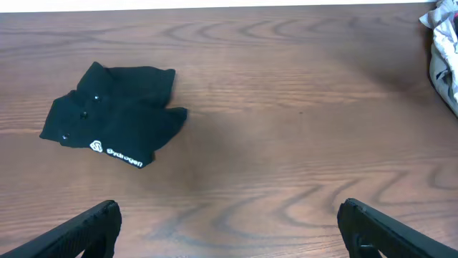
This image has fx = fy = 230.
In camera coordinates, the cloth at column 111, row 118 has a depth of 40.9 cm.
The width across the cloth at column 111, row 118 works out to 21.3 cm.
